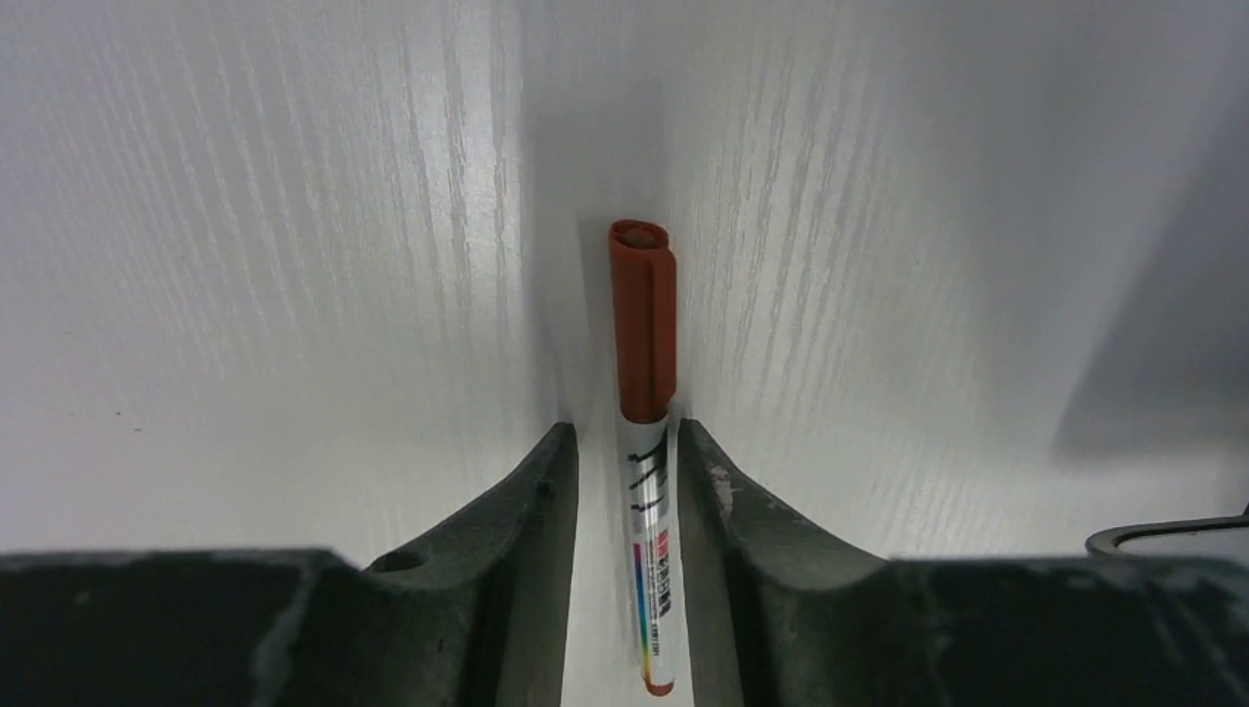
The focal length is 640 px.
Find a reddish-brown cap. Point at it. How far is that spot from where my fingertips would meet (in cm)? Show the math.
Where the fingertips would meet: pixel (626, 435), depth ≈ 14.9 cm
Reddish-brown cap: pixel (644, 264), depth ≈ 11.9 cm
Forward = object depth - fingertip depth = 11.9 - 14.9 = -3.0 cm
Right of the fingertips ≈ 0.4 cm
Down from the fingertips ≈ -3.6 cm
Distance = √(forward² + right² + down²) = √((-3.0)² + 0.4² + (-3.6)²) = 4.7 cm
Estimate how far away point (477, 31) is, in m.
0.107
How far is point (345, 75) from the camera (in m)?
0.109
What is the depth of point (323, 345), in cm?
13.5
